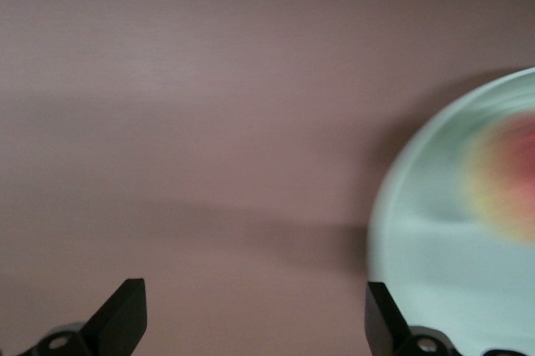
Does the gripper lie to the right of the peach in the frame?
Answer:
No.
Relative to the plate at (x=492, y=291), is the gripper positioned on the left or the right in this image?
Answer:
Left.
Does the plate at (x=492, y=291) need to move down or up in the image so that it reaches the peach?
Answer:
Up.
